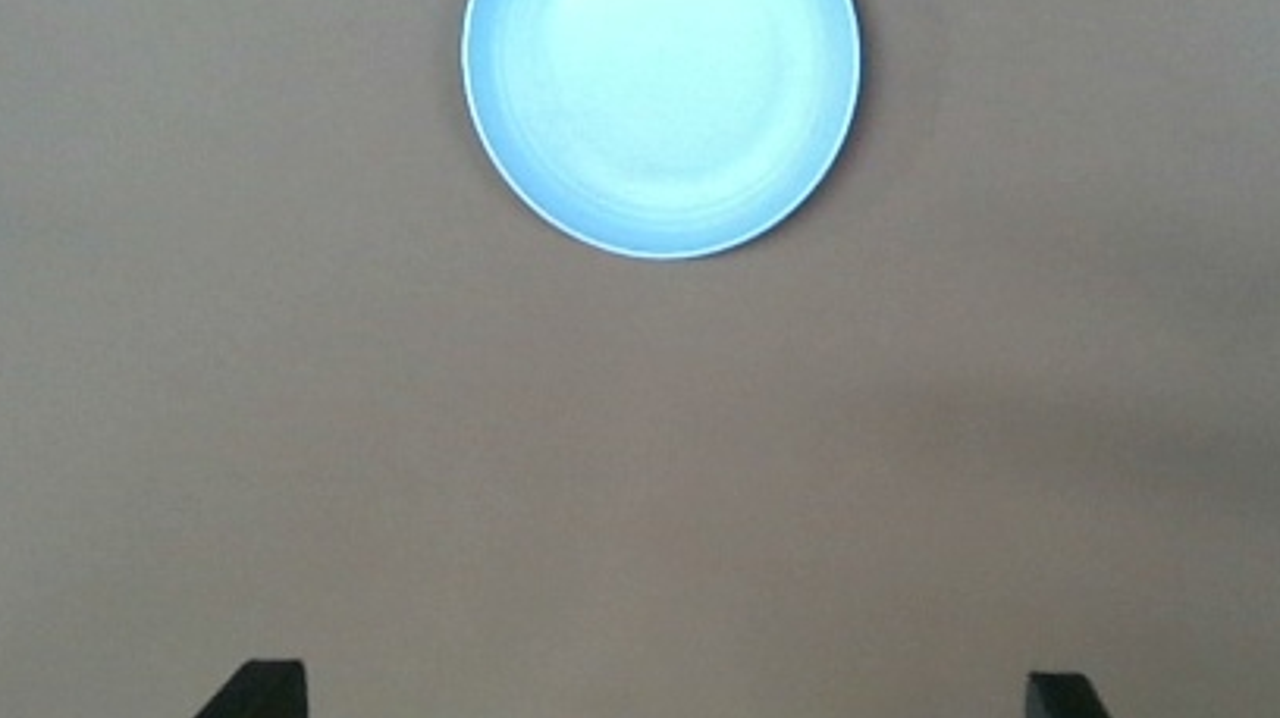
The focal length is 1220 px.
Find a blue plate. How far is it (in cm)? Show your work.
Location: (660, 36)
Opposite edges: (465, 54), (858, 54)
Size in pixels = 858 − 465 = 393 px
Actual size ≈ 19.8 cm
Depth = focal length × actual size / size in pixels = 1220 × 19.8 / 393 = 61.5 cm
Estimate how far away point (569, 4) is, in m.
0.618
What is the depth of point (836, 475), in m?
0.675
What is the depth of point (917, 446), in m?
0.667
